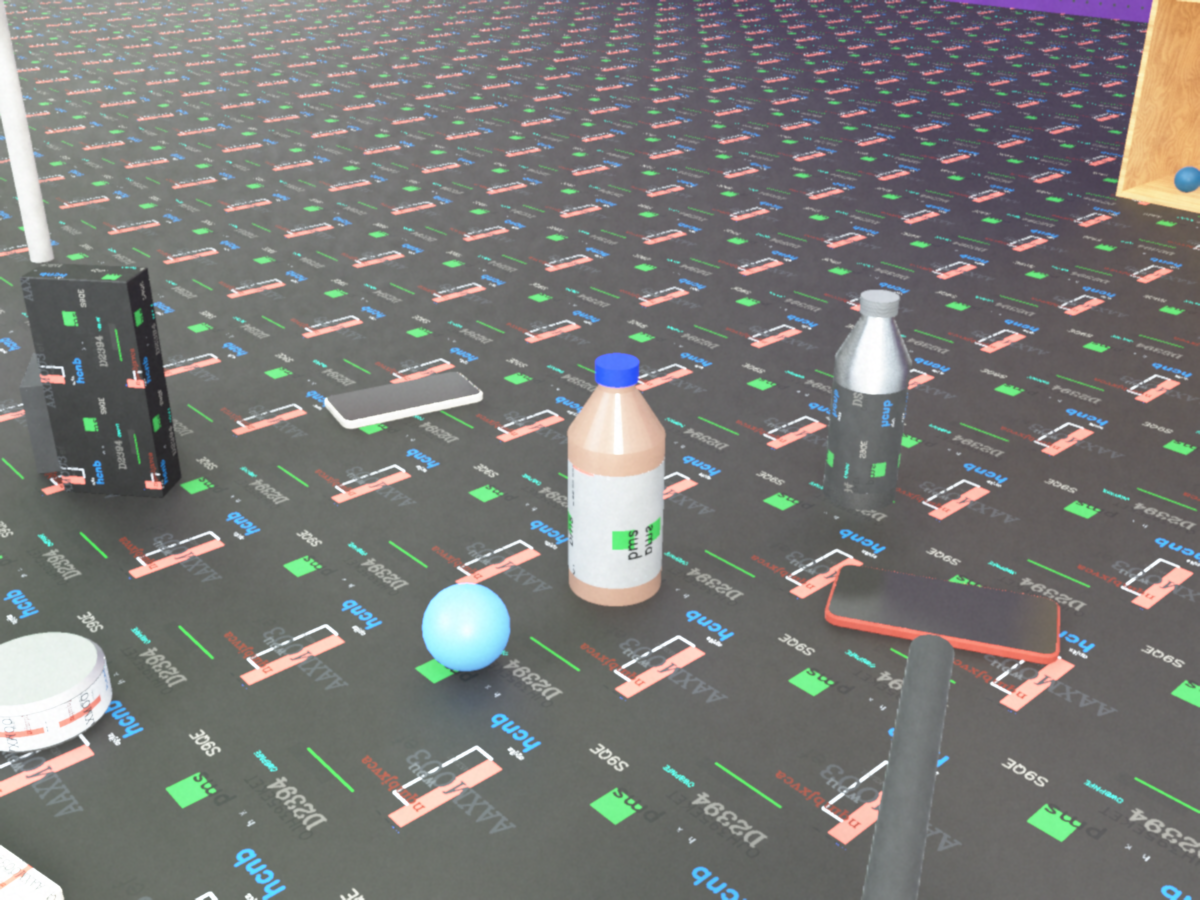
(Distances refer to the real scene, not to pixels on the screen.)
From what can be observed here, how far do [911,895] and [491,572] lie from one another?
0.492 meters

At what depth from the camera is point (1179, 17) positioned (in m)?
1.870

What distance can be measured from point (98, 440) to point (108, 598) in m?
0.176

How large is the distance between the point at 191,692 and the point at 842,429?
535 millimetres

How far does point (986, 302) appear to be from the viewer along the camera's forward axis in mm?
1498

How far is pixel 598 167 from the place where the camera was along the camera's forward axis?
6.863 feet

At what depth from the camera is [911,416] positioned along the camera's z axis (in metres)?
1.205

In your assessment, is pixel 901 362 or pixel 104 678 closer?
pixel 104 678

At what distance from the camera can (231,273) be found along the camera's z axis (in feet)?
5.200

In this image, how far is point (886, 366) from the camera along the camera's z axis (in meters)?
0.984

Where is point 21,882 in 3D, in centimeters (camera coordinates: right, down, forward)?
(-29.5, 22.1, 63.8)

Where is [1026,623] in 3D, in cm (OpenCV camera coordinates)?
(29.9, 12.1, 87.5)

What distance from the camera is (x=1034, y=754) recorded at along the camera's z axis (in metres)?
0.763

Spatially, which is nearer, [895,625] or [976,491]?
[895,625]

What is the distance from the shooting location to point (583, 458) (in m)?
0.864

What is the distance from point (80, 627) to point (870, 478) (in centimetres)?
61.3

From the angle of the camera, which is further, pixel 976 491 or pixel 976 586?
pixel 976 491
